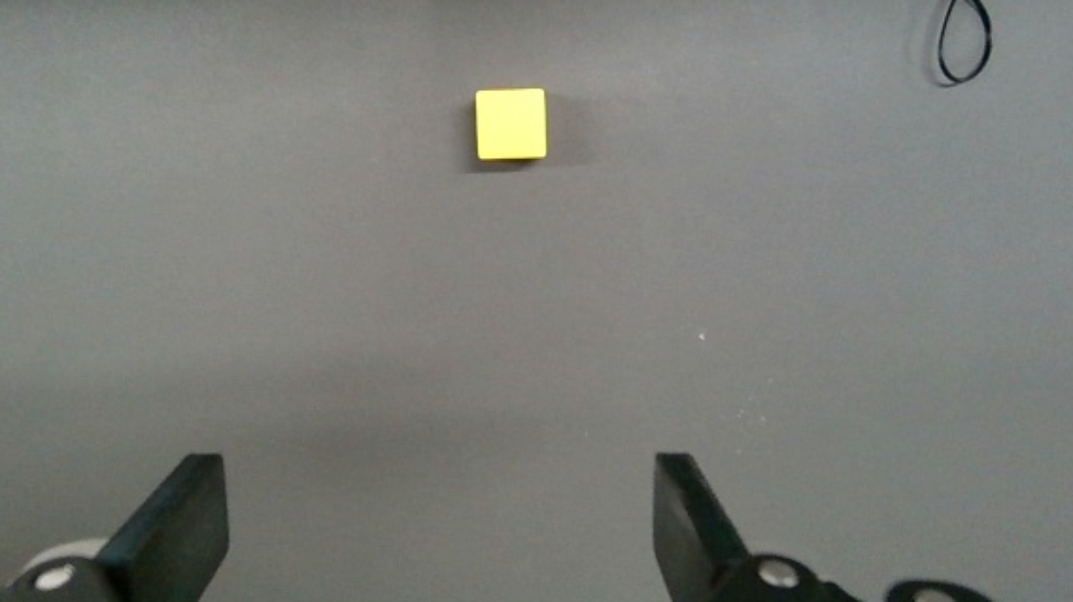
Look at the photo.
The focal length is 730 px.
(1) Tell me the width of the yellow block at 512,116 in the real world.
A) 1 inch
B) 3 inches
C) 2 inches
D) 6 inches
Solution: C
(2) Looking at this photo, what's the depth of the yellow block at 512,116?
A) 21 inches
B) 40 inches
Solution: A
